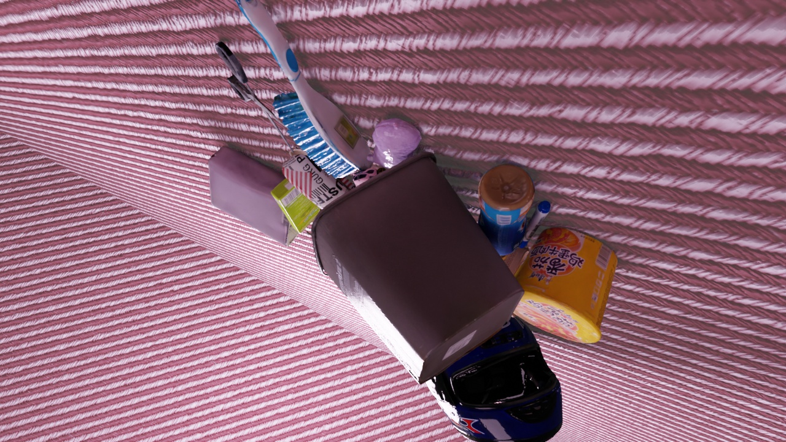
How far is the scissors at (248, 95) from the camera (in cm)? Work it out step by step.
Edge pixels: (219, 41), (291, 152)
Real size parallel to the image plane ≈ 18.4 cm
Size in pixels = √((291 − 219)² + (152 − 41)²) = 132 px
Focal length ≈ 560 px
Depth = focal length × real size ÷ size in pixels = 560 × 18.4 ÷ 132 = 78.1 cm
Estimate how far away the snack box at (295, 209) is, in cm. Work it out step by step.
Edge pixels: (273, 187), (311, 222)
Real size parallel to the image plane ≈ 9.6 cm
Size in pixels = √((311 − 273)² + (222 − 187)²) = 52 px
Depth = focal length × real size ÷ size in pixels = 560 × 9.6 ÷ 52 = 103.4 cm
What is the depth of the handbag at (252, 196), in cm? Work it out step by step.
Edge pixels: (209, 184), (297, 233)
Real size parallel to the image plane ≈ 20.8 cm
Size in pixels = √((297 − 209)² + (233 − 184)²) = 101 px
Depth = focal length × real size ÷ size in pixels = 560 × 20.8 ÷ 101 = 115.3 cm
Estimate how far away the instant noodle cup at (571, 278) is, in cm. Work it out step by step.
Edge pixels: (575, 230), (552, 334)
Real size parallel to the image plane ≈ 14.2 cm
Size in pixels = √((575 − 552)² + (334 − 230)²) = 107 px
Depth = focal length × real size ÷ size in pixels = 560 × 14.2 ÷ 107 = 74.3 cm
